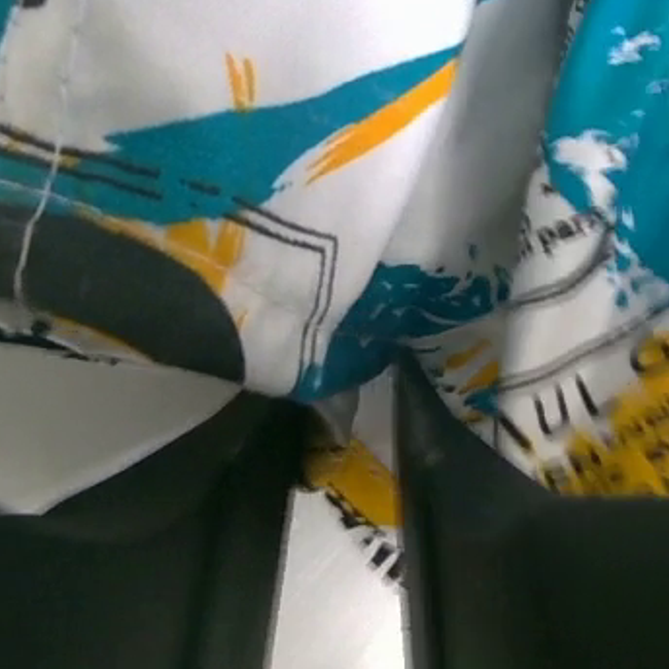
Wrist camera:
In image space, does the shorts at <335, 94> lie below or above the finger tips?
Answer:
above
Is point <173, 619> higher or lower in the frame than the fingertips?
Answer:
lower
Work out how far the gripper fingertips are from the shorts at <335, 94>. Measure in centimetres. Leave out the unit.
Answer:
6.4
